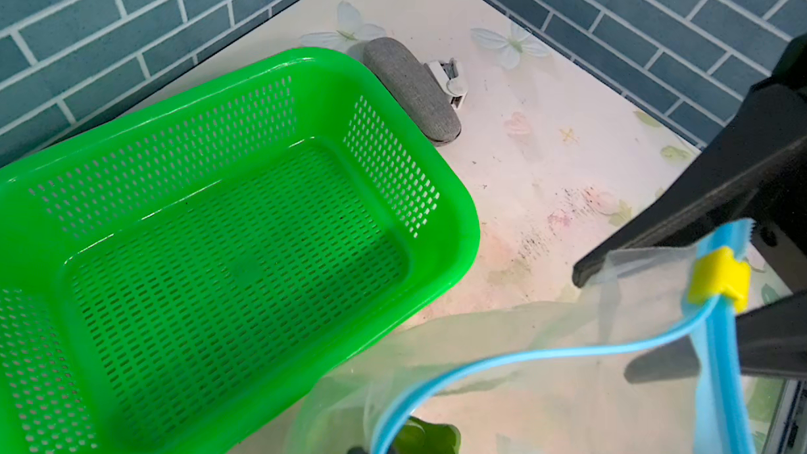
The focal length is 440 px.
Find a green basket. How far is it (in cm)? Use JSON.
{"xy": [181, 261], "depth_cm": 42.0}
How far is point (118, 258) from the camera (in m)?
0.414
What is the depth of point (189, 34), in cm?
50.7
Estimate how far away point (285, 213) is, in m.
0.455
